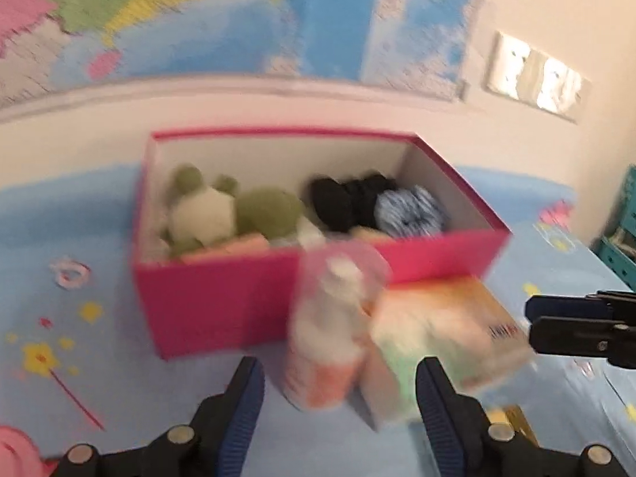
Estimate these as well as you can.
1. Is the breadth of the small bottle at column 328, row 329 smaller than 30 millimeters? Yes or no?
no
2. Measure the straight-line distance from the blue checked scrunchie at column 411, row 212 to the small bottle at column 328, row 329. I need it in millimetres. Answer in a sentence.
Between the blue checked scrunchie at column 411, row 212 and the small bottle at column 328, row 329, the distance is 199 millimeters.
